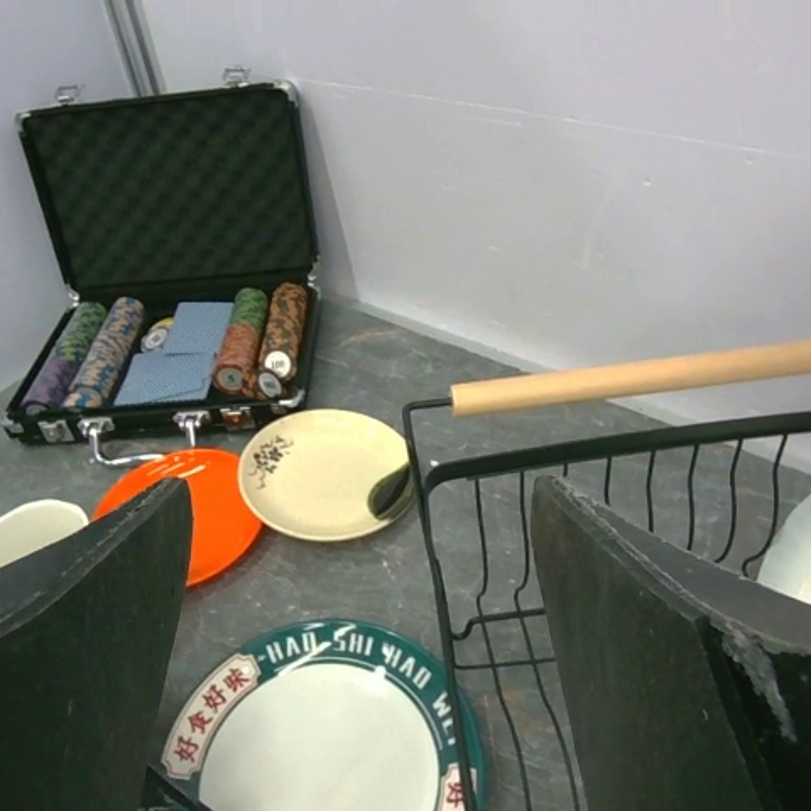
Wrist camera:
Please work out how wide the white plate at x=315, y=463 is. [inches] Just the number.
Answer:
5.3
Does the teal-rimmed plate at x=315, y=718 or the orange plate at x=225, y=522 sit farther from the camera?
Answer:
orange plate
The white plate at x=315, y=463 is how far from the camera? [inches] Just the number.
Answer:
25.3
